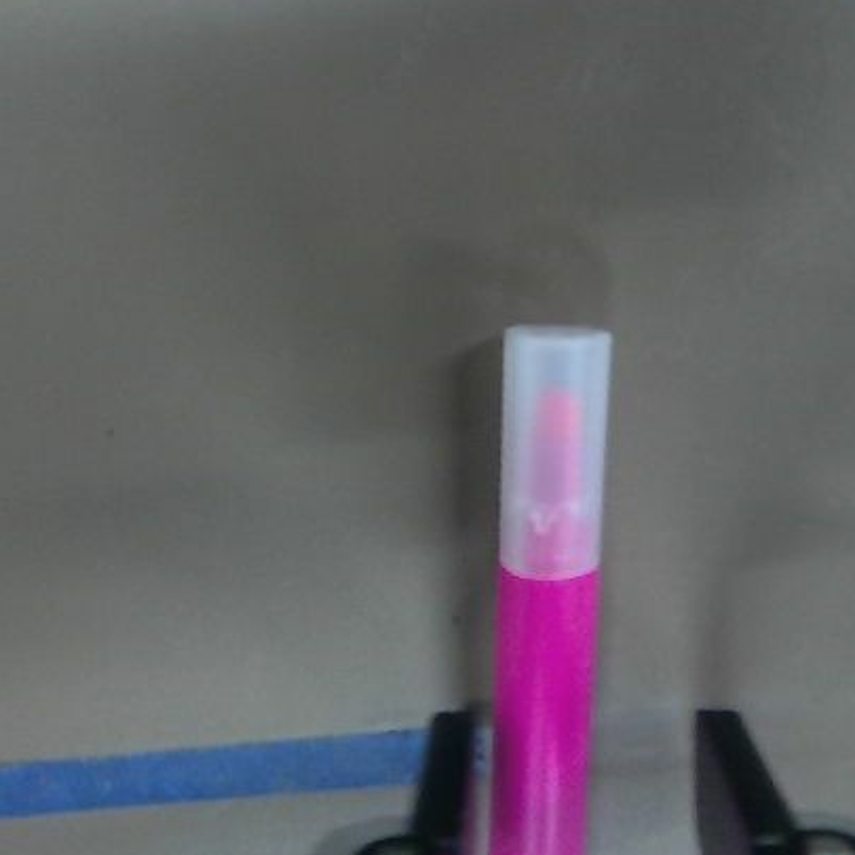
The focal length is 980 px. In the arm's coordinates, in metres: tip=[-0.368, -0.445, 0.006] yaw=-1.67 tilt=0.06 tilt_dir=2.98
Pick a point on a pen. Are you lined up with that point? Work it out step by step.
Pen: pixel (556, 366)
Going straight down, the gripper lands at: (584, 768)
Offset right in the picture ≈ -0.004 m
Offset up in the picture ≈ 0.066 m
Picture right, in the arm's axes = (cos(yaw), sin(yaw)) = (cos(-1.67), sin(-1.67)) = (-0.099, -0.995)
Picture up, in the arm's axes = (-sin(yaw), cos(yaw)) = (0.995, -0.099)
Move = offset right × picture right + offset up × picture up = -0.004 × (-0.099, -0.995) + 0.066 × (0.995, -0.099) = (0.066, -0.003) m
Goal = tip + move = (-0.368, -0.445) + (0.066, -0.003) = (-0.302, -0.448) m
Distance to move = √(0.066² + (-0.003)²) = 0.066 m
Lined up (within 0.02 m)? 0.066 ≥ 0.02, so no
